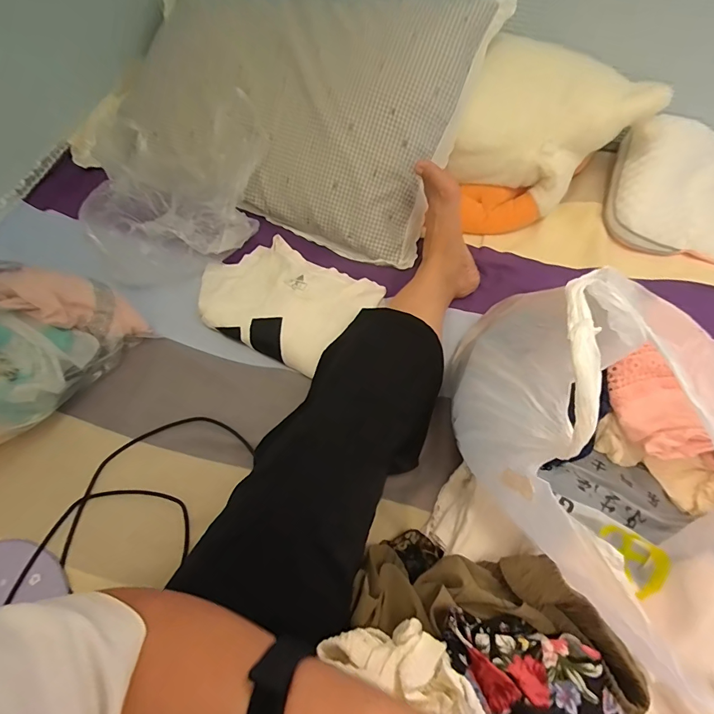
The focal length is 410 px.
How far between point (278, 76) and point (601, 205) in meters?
0.61

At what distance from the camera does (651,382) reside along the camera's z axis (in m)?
0.51

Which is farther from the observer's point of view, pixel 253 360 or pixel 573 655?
pixel 253 360

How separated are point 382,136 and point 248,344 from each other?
38.8cm

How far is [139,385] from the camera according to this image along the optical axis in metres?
0.59

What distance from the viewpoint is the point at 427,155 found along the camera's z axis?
2.169 feet

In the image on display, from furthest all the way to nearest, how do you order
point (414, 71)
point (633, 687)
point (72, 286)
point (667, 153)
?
point (667, 153) > point (414, 71) > point (72, 286) > point (633, 687)

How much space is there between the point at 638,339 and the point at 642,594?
28.1 centimetres

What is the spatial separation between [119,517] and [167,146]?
602mm

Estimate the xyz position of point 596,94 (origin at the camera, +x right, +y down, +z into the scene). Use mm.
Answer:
(382, -419, 649)

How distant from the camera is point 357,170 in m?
0.66

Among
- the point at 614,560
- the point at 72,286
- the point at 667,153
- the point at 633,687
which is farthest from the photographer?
the point at 667,153

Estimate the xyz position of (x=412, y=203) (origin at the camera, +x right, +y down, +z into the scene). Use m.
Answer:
(0.093, -0.259, 0.685)

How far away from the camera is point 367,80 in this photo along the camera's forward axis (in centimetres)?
62.3

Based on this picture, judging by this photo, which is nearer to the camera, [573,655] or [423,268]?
[573,655]

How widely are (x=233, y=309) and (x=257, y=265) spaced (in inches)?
3.93

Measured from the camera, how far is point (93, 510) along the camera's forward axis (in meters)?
0.50

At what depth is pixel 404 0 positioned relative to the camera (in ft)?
2.17

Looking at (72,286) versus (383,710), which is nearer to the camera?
(383,710)

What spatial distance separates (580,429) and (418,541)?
0.29m

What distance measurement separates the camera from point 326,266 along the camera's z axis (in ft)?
2.17

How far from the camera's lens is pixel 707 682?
12.71 inches

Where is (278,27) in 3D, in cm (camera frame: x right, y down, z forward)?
(-13.0, -54.5, 67.1)
